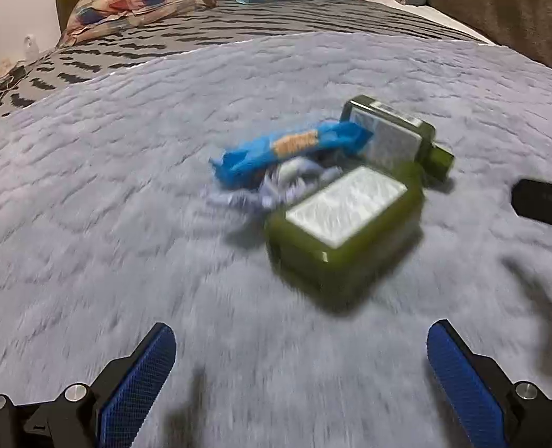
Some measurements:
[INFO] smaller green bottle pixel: (395, 137)
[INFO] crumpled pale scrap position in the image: (272, 189)
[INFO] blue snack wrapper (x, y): (288, 150)
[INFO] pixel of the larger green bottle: (345, 234)
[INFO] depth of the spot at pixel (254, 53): 44 cm
